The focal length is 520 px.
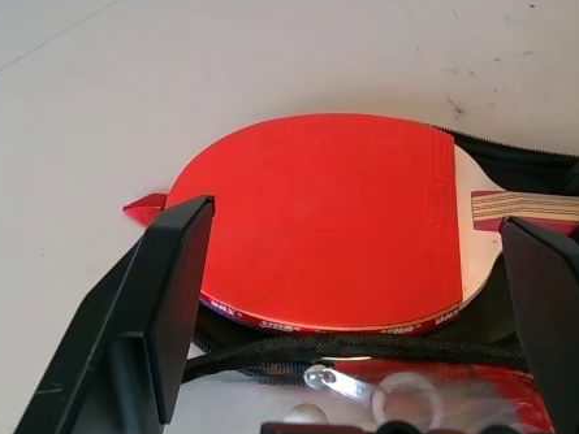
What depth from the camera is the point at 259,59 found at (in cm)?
37.2

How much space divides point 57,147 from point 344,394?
23.3 centimetres

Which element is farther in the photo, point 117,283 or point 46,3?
point 46,3

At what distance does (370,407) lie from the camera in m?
0.196

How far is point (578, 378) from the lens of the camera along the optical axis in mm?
87

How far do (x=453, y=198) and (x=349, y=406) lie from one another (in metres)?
0.105

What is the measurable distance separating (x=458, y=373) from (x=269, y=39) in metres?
0.289

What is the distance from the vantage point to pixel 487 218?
228 millimetres

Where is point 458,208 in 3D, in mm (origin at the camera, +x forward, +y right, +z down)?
(233, 78, -4)

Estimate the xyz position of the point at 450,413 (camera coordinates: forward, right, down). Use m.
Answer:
(0.188, 0.059, 0.072)

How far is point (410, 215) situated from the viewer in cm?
23.4

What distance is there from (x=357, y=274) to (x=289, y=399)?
57 millimetres

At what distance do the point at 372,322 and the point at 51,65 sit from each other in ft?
1.080

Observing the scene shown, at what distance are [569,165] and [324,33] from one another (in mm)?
208

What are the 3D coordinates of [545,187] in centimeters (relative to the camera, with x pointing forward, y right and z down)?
(26.3, 13.5, -1.5)

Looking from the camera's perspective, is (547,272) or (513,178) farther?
(513,178)

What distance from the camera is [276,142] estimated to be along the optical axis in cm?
27.7

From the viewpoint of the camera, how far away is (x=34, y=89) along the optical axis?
374mm

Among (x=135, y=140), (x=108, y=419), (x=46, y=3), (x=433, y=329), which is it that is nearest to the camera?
(x=108, y=419)

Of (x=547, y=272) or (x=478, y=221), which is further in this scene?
(x=478, y=221)

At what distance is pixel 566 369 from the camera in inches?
3.60

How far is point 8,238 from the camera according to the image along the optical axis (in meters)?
0.274

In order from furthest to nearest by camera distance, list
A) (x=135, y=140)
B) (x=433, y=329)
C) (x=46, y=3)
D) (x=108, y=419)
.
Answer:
(x=46, y=3) > (x=135, y=140) > (x=433, y=329) > (x=108, y=419)
